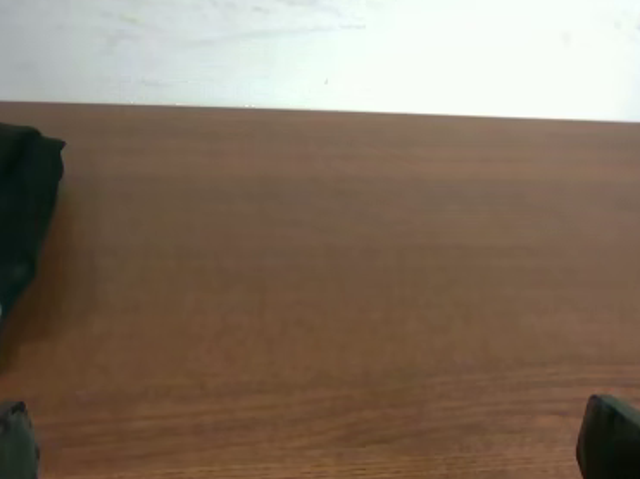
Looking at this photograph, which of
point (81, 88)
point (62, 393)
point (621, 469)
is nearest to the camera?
point (621, 469)

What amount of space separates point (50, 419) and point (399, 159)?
38.2 cm

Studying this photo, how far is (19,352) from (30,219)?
0.273 ft

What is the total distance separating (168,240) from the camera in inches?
15.93

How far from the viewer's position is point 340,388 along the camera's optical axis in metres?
0.310

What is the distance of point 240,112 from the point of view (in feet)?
1.951

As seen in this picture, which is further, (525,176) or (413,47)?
(413,47)

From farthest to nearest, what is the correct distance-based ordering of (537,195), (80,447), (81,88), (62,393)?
(81,88)
(537,195)
(62,393)
(80,447)

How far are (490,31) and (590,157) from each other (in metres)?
0.173

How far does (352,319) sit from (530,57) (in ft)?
1.421

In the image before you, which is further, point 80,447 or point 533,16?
point 533,16

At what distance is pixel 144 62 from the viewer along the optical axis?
22.30 inches

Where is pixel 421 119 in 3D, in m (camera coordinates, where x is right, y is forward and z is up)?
(0.115, 0.632, 0.135)

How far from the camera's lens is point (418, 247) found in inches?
16.90

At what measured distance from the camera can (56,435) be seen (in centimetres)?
26.8

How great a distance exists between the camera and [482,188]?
20.24 inches

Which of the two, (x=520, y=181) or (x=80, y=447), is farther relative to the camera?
(x=520, y=181)

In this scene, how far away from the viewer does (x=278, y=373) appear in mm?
315

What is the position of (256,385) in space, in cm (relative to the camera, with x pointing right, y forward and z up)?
(-3.5, 30.6, -7.9)

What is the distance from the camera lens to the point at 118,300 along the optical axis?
348 millimetres

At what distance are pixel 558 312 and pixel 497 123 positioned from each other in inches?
12.67

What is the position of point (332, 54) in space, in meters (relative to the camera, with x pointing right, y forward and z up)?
(0.013, 0.592, 0.197)

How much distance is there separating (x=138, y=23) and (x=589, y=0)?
1.568 ft
